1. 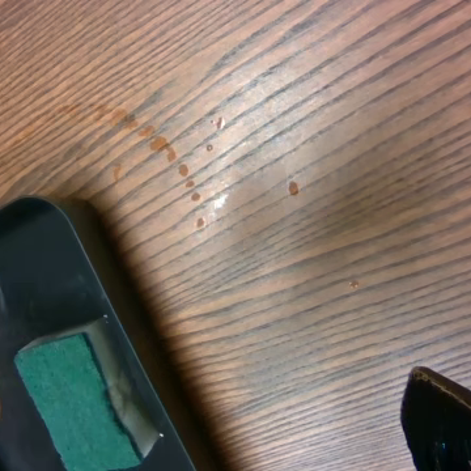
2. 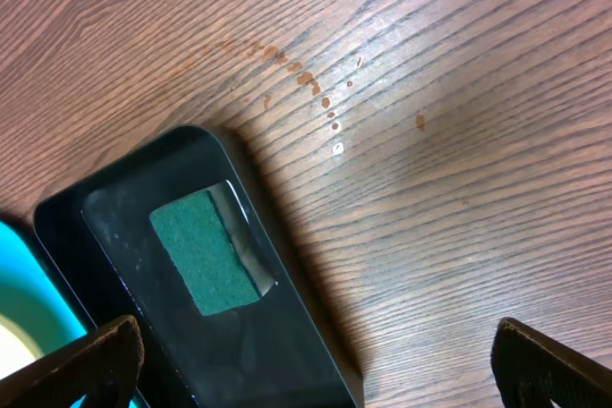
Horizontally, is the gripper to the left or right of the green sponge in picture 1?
Right.
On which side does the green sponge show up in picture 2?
Left.
